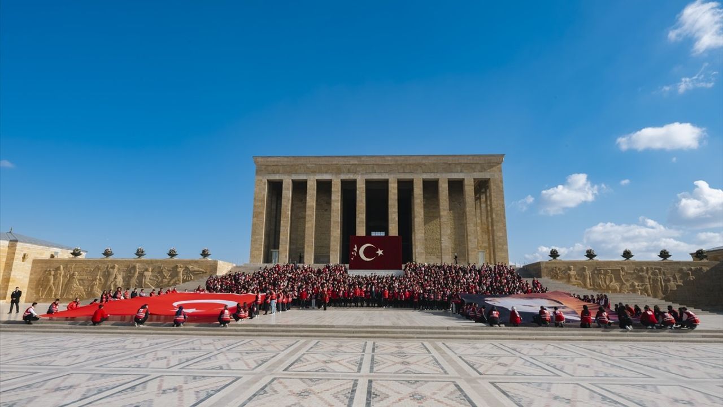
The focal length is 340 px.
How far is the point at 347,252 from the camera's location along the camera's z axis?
1511 inches

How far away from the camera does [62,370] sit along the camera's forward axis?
627 centimetres

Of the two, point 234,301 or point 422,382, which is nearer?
point 422,382

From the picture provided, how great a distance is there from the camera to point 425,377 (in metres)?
5.95

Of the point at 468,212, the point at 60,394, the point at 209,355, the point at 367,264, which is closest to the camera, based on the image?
the point at 60,394

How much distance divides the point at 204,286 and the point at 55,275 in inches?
487

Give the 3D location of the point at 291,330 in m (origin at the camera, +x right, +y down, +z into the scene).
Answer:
(-2.20, 3.99, 10.77)

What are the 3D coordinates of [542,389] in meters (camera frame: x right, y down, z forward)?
(2.80, 2.87, 5.28)

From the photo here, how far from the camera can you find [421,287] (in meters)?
18.4

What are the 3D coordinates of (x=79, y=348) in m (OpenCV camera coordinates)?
(-6.97, 3.59, 8.46)

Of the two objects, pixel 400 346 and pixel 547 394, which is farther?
pixel 400 346

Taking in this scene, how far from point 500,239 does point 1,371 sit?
31.0 m

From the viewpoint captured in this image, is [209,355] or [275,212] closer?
[209,355]

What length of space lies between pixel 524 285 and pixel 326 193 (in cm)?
2234

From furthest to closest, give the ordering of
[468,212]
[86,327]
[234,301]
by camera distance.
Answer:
[468,212] > [234,301] > [86,327]

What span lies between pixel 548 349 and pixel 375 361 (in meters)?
4.83

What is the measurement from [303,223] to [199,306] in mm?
21947

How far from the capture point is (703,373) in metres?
6.50

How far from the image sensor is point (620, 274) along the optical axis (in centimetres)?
2323

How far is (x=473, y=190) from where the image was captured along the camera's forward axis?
3219 centimetres

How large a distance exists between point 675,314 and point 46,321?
863 inches

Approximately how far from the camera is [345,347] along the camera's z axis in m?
8.73

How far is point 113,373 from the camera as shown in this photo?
6.03m
